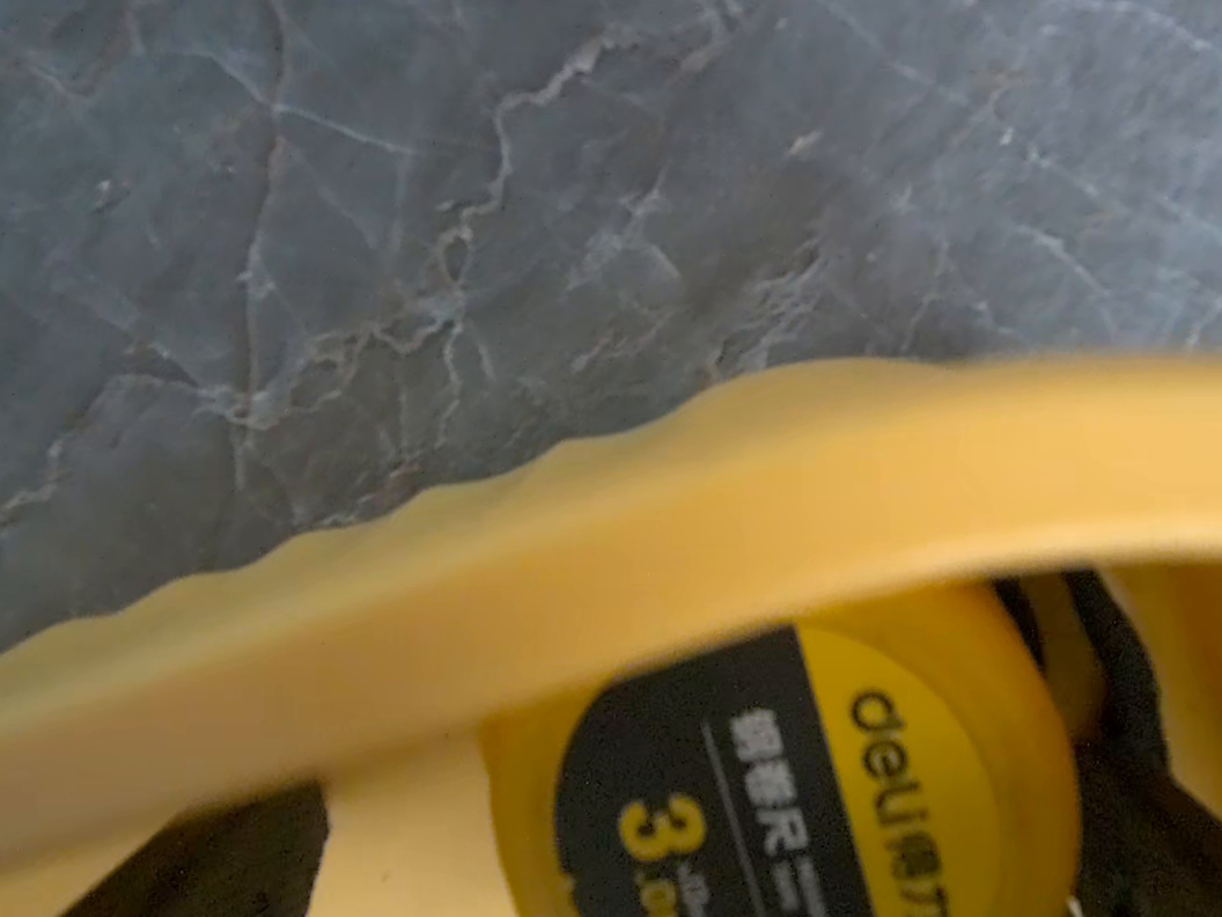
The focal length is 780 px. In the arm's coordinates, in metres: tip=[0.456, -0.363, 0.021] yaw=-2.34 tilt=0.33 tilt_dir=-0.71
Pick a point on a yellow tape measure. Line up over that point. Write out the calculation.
Yellow tape measure: at (785, 837)
Spot straight below the gripper: (675, 799)
Gap right in the image ~ 0.011 m
Gap up in the image ~ 0.013 m, after correcting for the viewing angle (in raw pixels, the point is below the landing spot)
Image right, in the arm's axes = (cos(yaw), sin(yaw)) = (cos(-2.34), sin(-2.34)) = (-0.696, -0.718)
Image up, in the arm's axes = (-sin(yaw), cos(yaw)) = (0.718, -0.696)
Move = gap right * image right + gap up * image up = 0.011 * (-0.696, -0.718) + 0.013 * (0.718, -0.696) = (0.002, -0.017) m
Goal = tip + move = (0.456, -0.363) + (0.002, -0.017) = (0.458, -0.380) m
Distance to move = sqrt(0.002**2 + (-0.017)**2) = 0.017 m
Lined up already (within 0.02 m)? 0.017 < 0.02, so yes
